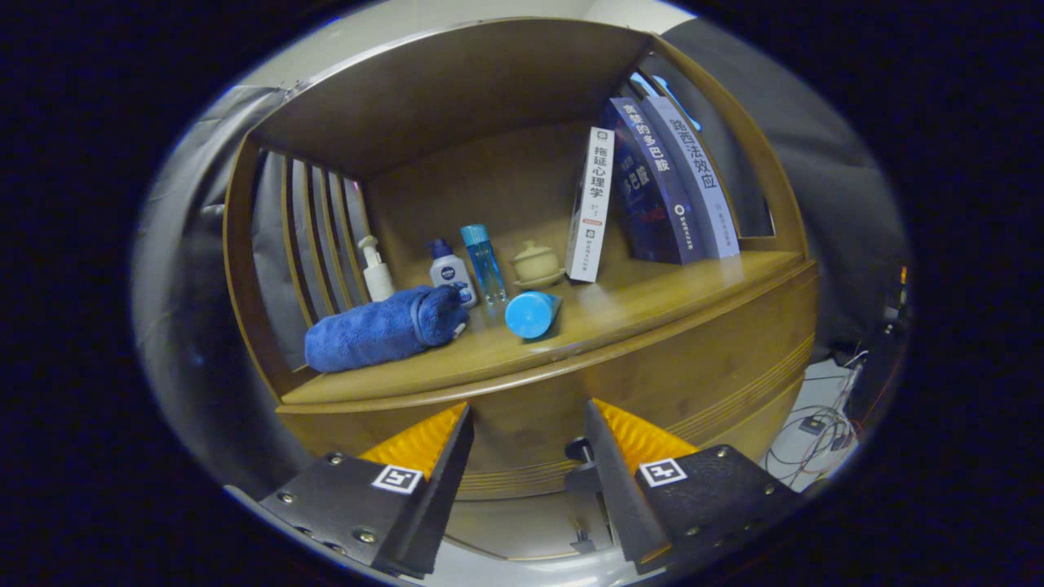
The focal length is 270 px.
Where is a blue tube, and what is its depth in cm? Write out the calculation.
Position in the image: (533, 314)
Edges: (506, 306), (555, 323)
Size in the image = sqrt((555 - 506)^2 + (323 - 306)^2) = 52 px
Physical size: about 3.4 cm
Depth = focal length * physical size / size in the image = 270 * 3.4 / 52 = 17.7 cm
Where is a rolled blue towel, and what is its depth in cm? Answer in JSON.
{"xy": [379, 328], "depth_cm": 20.8}
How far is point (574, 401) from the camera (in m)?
0.144
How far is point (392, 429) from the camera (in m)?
0.145
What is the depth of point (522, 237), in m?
0.482
